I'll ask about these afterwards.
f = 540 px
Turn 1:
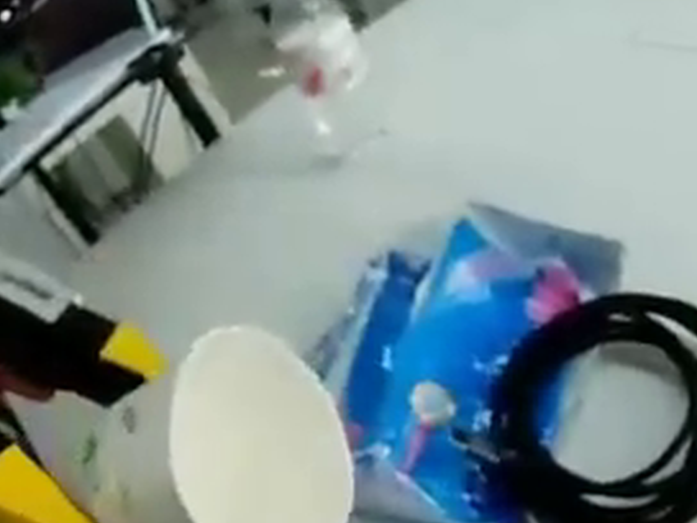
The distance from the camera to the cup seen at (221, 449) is 124 millimeters.
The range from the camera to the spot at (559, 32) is 514 millimeters.
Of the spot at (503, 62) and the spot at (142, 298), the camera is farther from the spot at (503, 62).
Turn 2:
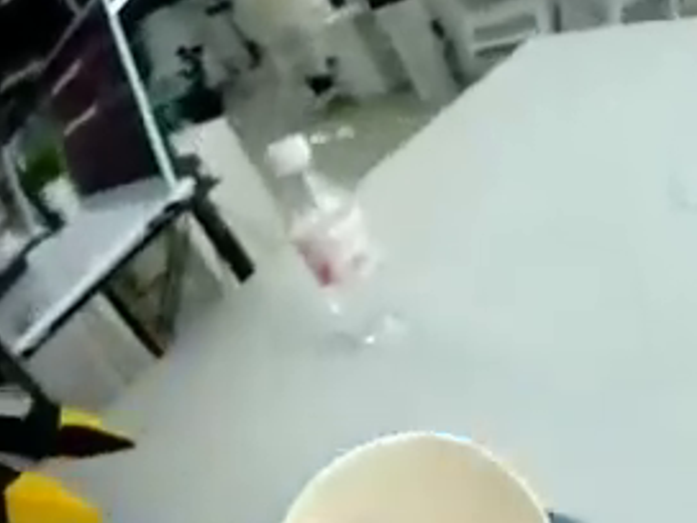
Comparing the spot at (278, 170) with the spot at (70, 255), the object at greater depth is the spot at (70, 255).
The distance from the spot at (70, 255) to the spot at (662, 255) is 622 millimeters.
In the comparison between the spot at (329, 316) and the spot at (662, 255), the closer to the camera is the spot at (662, 255).
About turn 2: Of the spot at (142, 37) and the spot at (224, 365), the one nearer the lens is the spot at (224, 365).
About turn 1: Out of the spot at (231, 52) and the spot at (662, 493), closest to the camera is the spot at (662, 493).
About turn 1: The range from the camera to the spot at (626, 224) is 276 millimeters.
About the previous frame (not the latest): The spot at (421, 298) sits 238 millimeters from the camera.
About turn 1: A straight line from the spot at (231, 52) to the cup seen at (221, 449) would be 4544 millimeters long.
